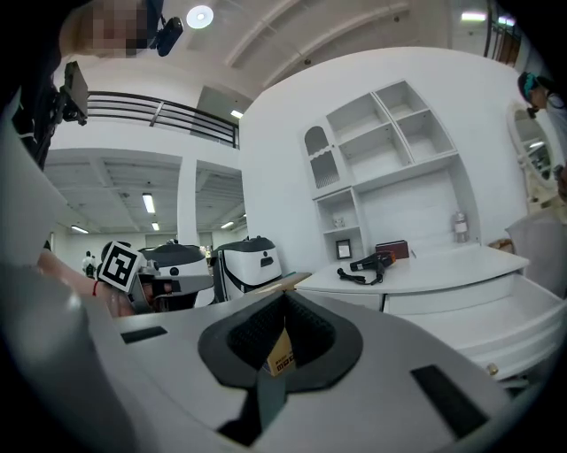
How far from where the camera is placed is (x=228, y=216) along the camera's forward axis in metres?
5.090

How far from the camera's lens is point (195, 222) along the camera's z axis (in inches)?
60.59

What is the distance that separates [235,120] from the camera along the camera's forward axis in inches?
113.16

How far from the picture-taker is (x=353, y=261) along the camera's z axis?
88.8cm

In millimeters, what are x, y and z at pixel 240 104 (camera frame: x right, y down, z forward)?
(-1236, -3379, 2851)

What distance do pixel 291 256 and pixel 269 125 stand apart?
6.059 ft

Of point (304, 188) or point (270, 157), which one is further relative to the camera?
point (270, 157)

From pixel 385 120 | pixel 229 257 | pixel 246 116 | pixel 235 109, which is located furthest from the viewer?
pixel 235 109

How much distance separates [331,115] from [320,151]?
1.154 ft

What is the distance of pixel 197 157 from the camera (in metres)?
1.681

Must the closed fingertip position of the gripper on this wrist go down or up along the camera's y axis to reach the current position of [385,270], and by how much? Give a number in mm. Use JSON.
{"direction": "down", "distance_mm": 169}

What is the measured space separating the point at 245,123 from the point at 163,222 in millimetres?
5000

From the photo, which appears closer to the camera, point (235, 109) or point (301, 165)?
point (301, 165)

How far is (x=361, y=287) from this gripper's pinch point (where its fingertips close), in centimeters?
50.1

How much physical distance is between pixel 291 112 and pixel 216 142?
140.5cm

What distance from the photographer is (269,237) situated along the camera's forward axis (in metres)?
1.691

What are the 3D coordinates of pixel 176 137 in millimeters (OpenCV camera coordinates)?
(-1637, -1342, 1465)

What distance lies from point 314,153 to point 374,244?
84.0 centimetres

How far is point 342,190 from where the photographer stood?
83.4 centimetres

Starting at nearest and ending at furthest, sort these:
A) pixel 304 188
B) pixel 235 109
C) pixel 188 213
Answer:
pixel 304 188, pixel 188 213, pixel 235 109

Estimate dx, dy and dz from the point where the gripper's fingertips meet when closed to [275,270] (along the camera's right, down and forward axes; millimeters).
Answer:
(-93, 398, 1206)

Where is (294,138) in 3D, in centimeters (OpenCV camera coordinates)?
(11.0, -100.8, 137.1)

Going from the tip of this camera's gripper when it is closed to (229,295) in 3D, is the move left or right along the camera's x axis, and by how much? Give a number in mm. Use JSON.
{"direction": "left", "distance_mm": 504}

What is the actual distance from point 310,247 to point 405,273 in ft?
2.875

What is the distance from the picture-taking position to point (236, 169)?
7.106 ft

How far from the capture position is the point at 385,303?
0.363 m

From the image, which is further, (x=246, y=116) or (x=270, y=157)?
(x=246, y=116)
